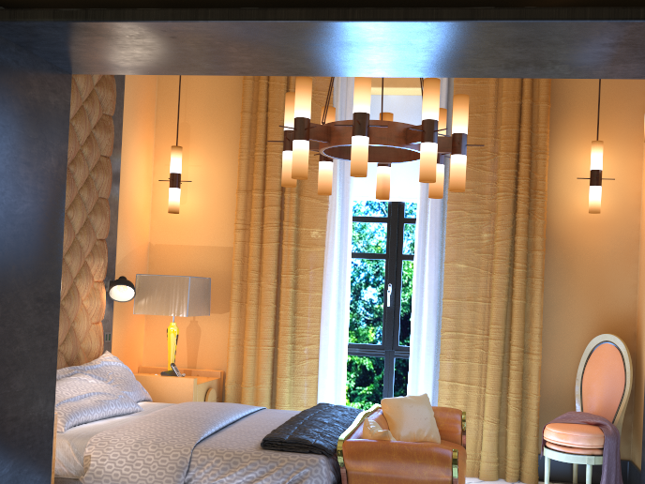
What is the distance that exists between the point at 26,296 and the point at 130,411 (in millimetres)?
2475

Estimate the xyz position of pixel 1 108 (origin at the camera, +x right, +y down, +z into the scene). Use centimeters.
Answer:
(-101, -42, 270)

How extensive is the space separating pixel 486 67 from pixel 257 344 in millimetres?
4182

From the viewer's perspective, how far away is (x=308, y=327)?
6.49 m

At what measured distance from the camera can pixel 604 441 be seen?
5.49 m

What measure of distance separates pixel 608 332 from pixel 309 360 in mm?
2303

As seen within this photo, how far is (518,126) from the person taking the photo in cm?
623

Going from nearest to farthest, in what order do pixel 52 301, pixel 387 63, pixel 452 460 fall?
pixel 387 63
pixel 52 301
pixel 452 460

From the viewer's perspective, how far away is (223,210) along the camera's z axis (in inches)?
269

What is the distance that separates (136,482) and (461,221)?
10.6 feet

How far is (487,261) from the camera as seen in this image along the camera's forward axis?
20.5 feet

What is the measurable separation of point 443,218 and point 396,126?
83.6 inches

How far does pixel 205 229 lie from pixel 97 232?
3.76 feet

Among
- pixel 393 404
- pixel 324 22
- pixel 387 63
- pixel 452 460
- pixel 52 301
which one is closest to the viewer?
pixel 324 22

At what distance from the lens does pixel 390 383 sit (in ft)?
22.1

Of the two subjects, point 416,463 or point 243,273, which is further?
point 243,273

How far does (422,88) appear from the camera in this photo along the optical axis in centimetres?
467

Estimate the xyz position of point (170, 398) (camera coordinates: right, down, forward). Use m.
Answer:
(-1.11, 1.14, 6.09)

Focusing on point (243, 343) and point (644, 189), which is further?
point (243, 343)

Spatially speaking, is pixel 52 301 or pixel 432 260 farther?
pixel 432 260

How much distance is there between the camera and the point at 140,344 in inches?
269

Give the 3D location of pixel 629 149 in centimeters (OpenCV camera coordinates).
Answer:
(234, -70, 624)

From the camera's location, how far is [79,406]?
4753 mm
